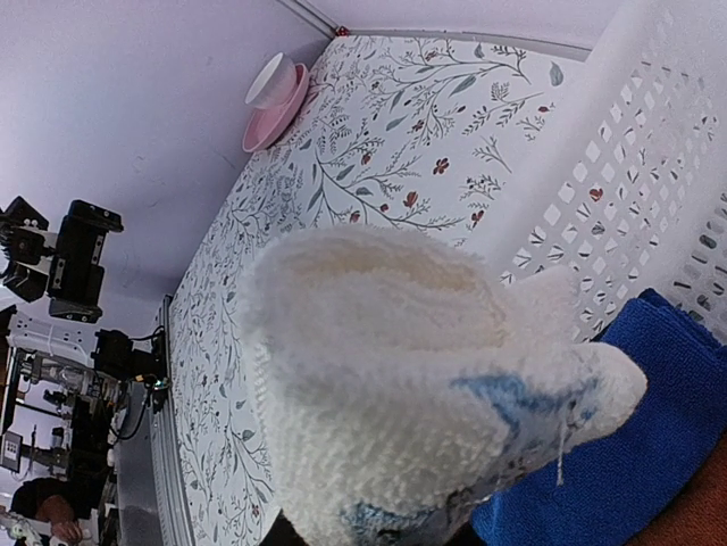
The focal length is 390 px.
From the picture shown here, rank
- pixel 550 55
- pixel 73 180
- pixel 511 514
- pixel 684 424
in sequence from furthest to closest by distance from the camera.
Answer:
pixel 73 180
pixel 550 55
pixel 511 514
pixel 684 424

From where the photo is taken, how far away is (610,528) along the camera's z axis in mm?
102

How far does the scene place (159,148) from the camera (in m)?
0.705

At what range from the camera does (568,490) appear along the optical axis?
11.9 cm

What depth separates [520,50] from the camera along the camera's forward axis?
29.6 cm

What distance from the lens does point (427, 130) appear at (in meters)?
0.356

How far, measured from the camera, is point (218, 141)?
2.482 feet

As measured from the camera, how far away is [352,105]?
493 mm

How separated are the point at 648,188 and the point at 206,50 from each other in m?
0.781

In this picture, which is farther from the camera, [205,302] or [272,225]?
[205,302]

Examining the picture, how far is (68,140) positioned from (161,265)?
1.213 feet

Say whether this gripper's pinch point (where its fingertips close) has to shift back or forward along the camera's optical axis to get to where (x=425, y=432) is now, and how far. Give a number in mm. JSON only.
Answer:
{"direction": "back", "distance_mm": 39}

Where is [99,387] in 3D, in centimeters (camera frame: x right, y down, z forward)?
(-78.9, 34.7, 92.8)

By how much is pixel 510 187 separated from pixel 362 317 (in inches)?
3.78

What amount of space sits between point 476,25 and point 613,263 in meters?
0.328

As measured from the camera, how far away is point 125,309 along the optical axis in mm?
855

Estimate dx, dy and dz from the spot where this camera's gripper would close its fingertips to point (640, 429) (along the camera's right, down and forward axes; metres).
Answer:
(0.099, 0.006, 0.015)

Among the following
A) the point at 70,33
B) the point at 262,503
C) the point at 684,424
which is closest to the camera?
the point at 684,424

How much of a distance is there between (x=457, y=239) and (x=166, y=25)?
70.2 centimetres

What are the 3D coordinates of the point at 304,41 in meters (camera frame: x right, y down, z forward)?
(-0.127, -0.483, 0.716)

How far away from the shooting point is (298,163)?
0.551m

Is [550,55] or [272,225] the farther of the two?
[272,225]

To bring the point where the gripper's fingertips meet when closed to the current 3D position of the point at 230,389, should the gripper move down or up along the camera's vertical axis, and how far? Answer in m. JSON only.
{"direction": "down", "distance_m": 0.102}

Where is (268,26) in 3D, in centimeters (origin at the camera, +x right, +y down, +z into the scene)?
(-19.7, -49.6, 66.8)

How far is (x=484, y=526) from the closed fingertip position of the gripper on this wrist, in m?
0.090

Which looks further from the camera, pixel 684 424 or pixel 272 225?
pixel 272 225

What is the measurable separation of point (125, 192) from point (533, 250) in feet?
2.745
